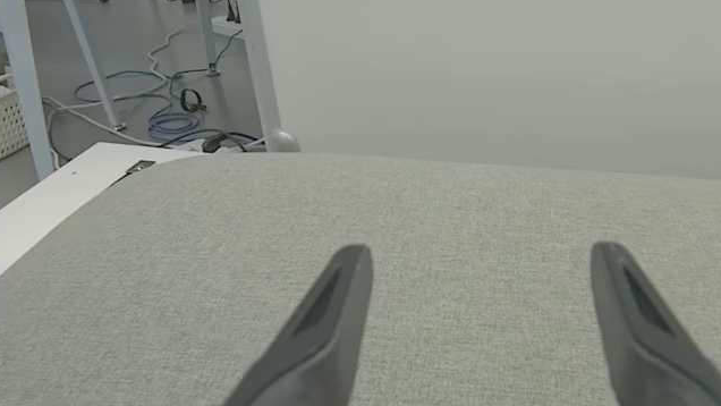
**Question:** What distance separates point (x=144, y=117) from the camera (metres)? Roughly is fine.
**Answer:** It's roughly 1.50 metres from the lens.

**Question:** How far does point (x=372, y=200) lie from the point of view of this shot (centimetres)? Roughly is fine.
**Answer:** About 42 centimetres.

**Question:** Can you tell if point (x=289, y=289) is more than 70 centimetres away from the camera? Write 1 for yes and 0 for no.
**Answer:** 0

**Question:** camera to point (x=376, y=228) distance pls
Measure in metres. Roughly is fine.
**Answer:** Roughly 0.39 metres.

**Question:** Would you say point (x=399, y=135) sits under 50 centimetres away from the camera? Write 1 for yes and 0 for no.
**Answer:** 0

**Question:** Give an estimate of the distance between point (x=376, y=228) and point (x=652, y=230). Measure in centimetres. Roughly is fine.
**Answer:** Around 19 centimetres, point to point.

